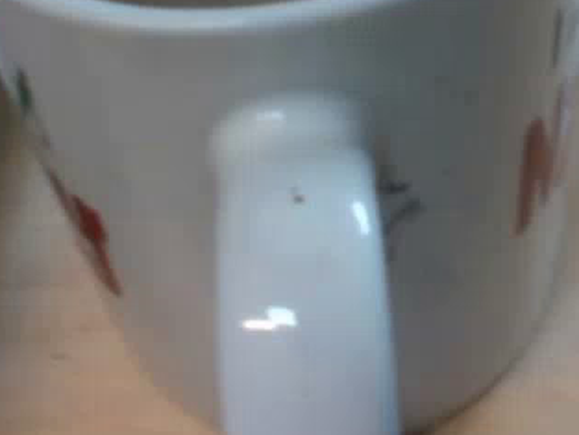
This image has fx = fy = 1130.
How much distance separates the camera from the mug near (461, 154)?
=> 13.3 cm
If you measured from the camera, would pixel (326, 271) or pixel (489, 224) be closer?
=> Pixel (326, 271)
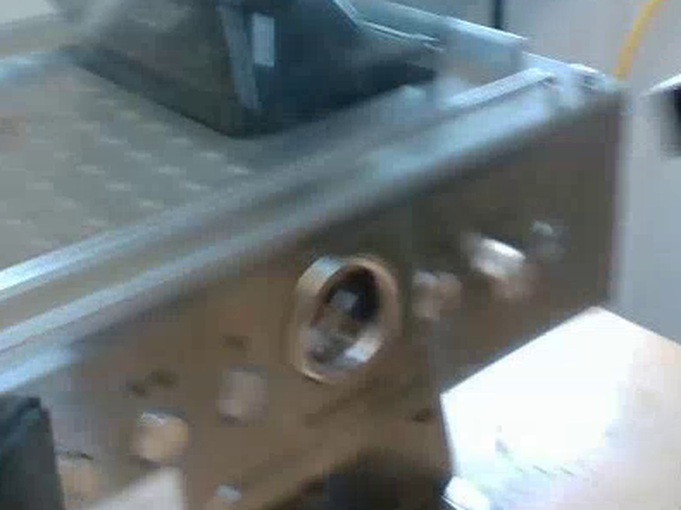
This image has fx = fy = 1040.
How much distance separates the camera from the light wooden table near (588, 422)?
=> 73.8 cm
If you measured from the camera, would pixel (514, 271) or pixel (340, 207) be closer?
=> Pixel (340, 207)
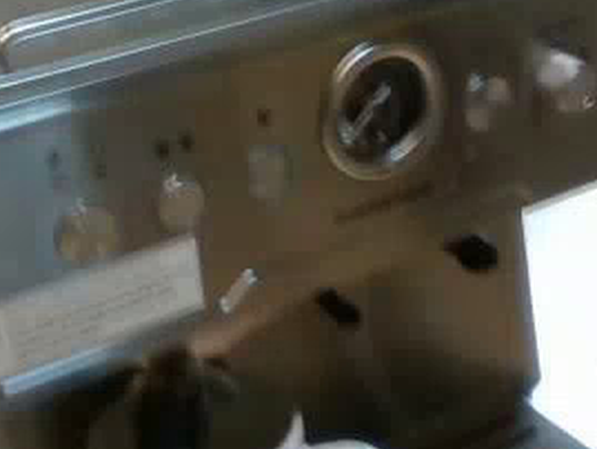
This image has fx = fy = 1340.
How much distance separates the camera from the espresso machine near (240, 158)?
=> 40.2 cm
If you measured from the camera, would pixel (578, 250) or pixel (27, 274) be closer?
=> Pixel (27, 274)
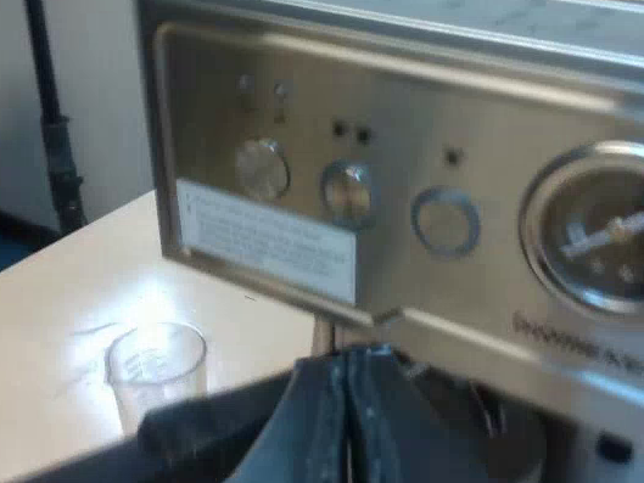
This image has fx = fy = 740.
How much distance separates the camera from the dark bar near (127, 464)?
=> 22.8 cm
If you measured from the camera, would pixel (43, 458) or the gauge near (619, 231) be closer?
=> The gauge near (619, 231)
